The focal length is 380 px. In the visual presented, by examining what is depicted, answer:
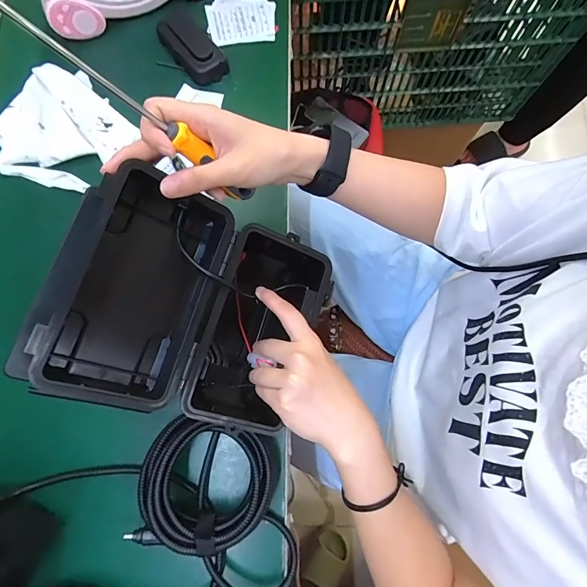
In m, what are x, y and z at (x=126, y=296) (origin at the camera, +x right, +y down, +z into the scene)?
(-0.159, 0.004, 0.360)

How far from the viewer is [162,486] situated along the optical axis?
1.164 ft

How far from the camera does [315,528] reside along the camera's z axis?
1.009 metres

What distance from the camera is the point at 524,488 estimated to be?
261 mm

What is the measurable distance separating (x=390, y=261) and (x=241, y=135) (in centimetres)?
34.3

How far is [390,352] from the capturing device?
0.636 metres

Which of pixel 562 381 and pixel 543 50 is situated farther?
pixel 543 50

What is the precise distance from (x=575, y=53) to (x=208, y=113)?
90.0 cm

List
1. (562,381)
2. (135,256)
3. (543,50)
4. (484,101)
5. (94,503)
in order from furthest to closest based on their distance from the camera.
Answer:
(484,101) → (543,50) → (94,503) → (135,256) → (562,381)

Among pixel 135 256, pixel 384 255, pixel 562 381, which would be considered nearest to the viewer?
pixel 562 381

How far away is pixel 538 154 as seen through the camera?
114.8 cm

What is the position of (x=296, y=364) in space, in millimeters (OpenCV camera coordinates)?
(3, 60, 315)

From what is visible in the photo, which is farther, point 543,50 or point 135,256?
point 543,50

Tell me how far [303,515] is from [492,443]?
2.893 ft

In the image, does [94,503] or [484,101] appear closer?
[94,503]

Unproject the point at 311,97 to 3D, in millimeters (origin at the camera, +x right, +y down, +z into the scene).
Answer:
(36, -382, 728)

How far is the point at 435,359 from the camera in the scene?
1.555 feet

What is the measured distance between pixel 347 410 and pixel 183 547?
0.192 metres

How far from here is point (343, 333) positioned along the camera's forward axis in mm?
662

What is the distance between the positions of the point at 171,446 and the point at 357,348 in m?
0.372

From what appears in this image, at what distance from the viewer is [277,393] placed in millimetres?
320

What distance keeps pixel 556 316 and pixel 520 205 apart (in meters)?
0.104

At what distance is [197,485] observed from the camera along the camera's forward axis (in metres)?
0.392
